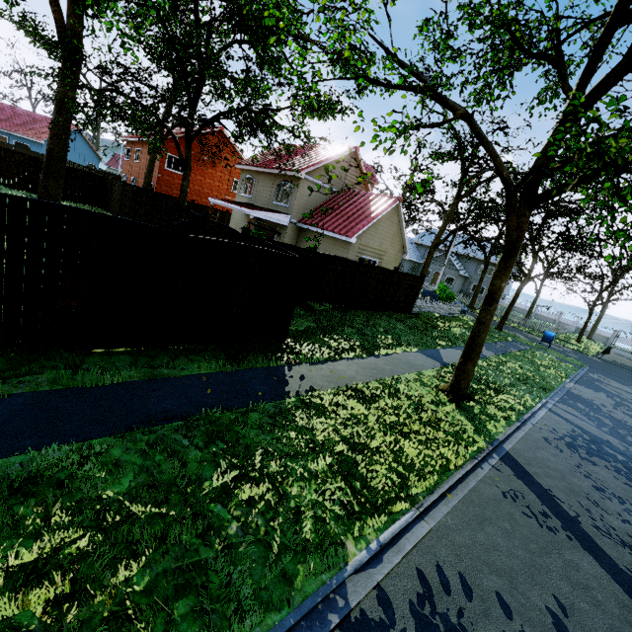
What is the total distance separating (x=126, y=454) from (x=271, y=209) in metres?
21.4

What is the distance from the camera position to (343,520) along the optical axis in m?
4.02

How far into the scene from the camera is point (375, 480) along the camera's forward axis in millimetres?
4684

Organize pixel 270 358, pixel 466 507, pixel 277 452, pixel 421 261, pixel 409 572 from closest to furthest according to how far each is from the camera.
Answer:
1. pixel 409 572
2. pixel 277 452
3. pixel 466 507
4. pixel 270 358
5. pixel 421 261

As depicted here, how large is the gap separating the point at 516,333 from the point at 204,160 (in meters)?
33.9

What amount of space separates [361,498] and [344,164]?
913 inches

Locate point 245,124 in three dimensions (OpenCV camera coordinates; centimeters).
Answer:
(-378, -1023, 1692)

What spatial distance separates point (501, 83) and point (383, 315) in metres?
10.2

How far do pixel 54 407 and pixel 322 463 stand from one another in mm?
3778

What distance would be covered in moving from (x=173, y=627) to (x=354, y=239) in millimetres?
18209

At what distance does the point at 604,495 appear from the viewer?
647 cm

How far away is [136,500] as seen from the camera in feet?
11.2

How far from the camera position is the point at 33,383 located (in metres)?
4.55

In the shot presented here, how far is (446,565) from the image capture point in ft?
12.7

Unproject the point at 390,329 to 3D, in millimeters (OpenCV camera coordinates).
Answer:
(3325, 595, 14094)

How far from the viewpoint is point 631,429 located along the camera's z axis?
1123 centimetres

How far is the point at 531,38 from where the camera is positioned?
7.90m

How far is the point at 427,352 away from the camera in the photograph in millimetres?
12570

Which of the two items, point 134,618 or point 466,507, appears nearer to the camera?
point 134,618

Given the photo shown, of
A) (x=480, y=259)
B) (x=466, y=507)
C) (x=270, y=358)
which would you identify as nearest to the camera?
(x=466, y=507)

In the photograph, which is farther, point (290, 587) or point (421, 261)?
point (421, 261)

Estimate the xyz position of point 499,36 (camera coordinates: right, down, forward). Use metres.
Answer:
(4.37, -6.68, 7.54)
